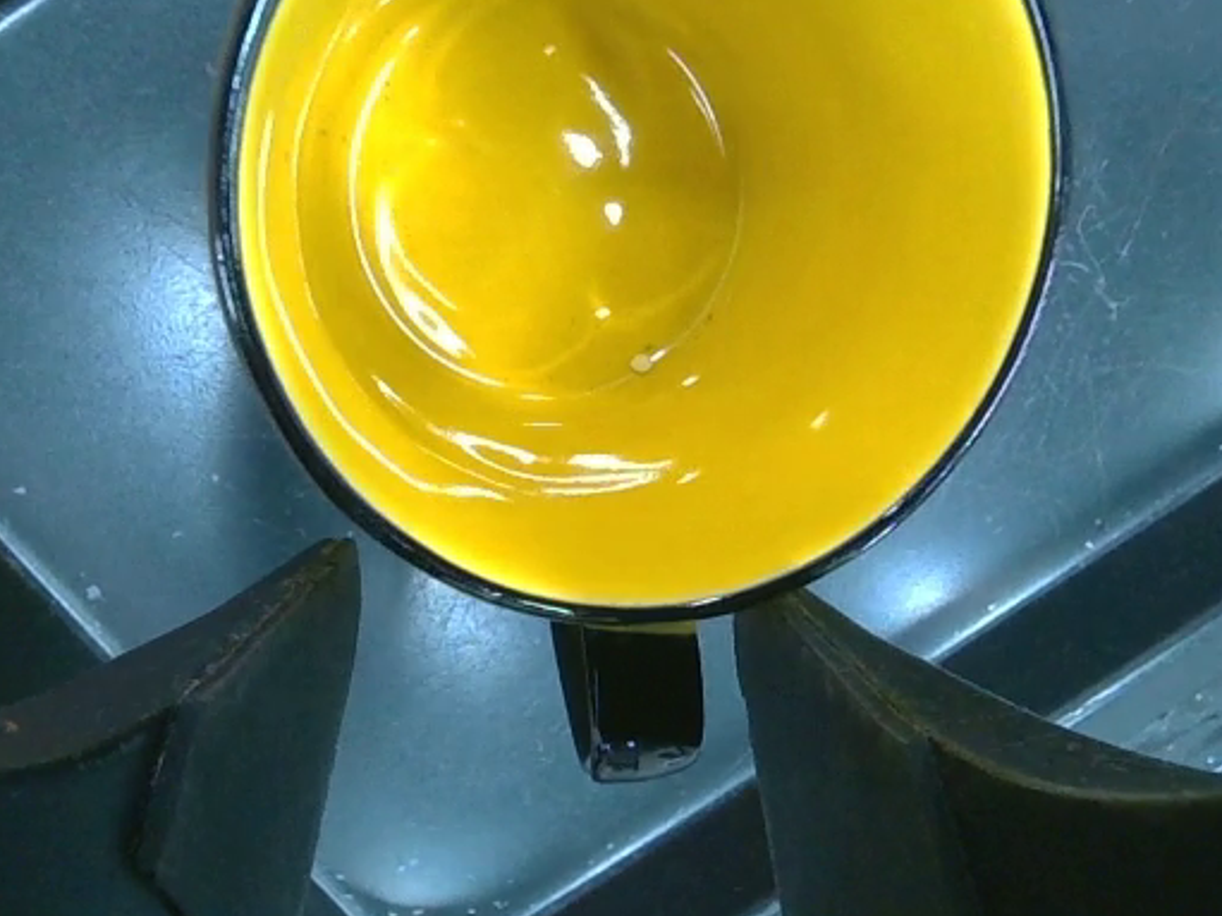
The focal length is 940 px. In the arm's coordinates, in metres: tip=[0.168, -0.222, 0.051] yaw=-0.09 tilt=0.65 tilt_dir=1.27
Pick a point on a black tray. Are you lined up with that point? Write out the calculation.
Black tray: pixel (32, 467)
Going straight down, the gripper lands at: (543, 569)
Offset right in the image ≈ -0.090 m
Offset up in the image ≈ 0.008 m
Image right, in the arm's axes = (cos(yaw), sin(yaw)) = (cos(-0.09), sin(-0.09)) = (0.996, -0.090)
Image up, in the arm's axes = (-sin(yaw), cos(yaw)) = (0.090, 0.996)
Move = offset right * image right + offset up * image up = -0.090 * (0.996, -0.090) + 0.008 * (0.090, 0.996) = (-0.089, 0.016) m
New position = tip + move = (0.168, -0.222) + (-0.089, 0.016) = (0.079, -0.206) m
Distance to move = sqrt((-0.089)^2 + 0.016^2) = 0.090 m
Lined up (within 0.02 m)? 0.090 >= 0.02, so no
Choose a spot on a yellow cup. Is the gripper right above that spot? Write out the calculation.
Yellow cup: pixel (637, 194)
Going straight down, the gripper lands at: (543, 569)
Offset right in the image ≈ 0.017 m
Offset up in the image ≈ 0.059 m
Image right, in the arm's axes = (cos(yaw), sin(yaw)) = (cos(-0.09), sin(-0.09)) = (0.996, -0.090)
Image up, in the arm's axes = (-sin(yaw), cos(yaw)) = (0.090, 0.996)
Move = offset right * image right + offset up * image up = 0.017 * (0.996, -0.090) + 0.059 * (0.090, 0.996) = (0.022, 0.057) m
New position = tip + move = (0.168, -0.222) + (0.022, 0.057) = (0.190, -0.165) m
Distance to move = sqrt(0.022^2 + 0.057^2) = 0.061 m
Lined up (within 0.02 m)? 0.061 >= 0.02, so no
